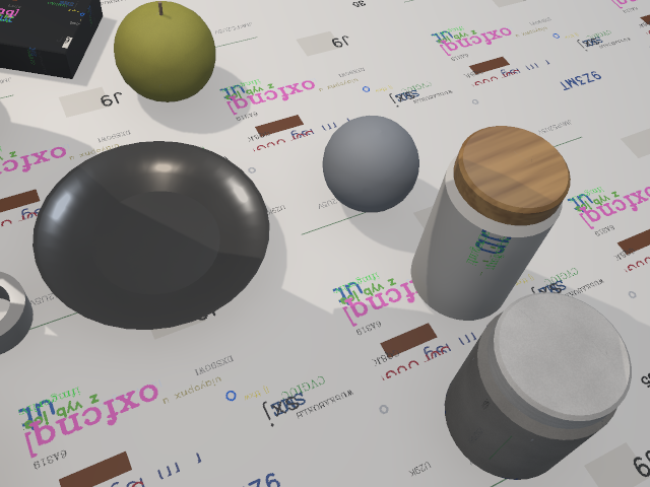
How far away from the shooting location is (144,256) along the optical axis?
45.1 cm

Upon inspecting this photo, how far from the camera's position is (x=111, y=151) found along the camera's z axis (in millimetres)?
477

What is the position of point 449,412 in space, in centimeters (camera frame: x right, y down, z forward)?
(7.2, 9.8, 39.9)

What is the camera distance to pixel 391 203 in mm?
463

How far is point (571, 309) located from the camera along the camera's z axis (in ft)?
1.154

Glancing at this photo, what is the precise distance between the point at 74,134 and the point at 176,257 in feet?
0.446

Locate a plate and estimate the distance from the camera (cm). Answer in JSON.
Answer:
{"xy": [150, 235], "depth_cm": 46.0}

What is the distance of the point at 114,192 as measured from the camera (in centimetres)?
47.3

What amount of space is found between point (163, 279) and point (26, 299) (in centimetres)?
8.1

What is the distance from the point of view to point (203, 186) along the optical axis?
1.579 ft

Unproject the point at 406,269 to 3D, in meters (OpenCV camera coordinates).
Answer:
(0.056, 0.018, 0.471)

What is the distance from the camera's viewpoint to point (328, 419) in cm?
40.6

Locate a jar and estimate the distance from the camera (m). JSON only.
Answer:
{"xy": [489, 220], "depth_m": 0.367}

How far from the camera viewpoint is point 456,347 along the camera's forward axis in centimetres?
44.1

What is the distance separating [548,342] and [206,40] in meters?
0.322

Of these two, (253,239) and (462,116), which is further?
(462,116)

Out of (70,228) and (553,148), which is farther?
(70,228)

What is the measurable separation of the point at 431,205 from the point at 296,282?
0.396ft
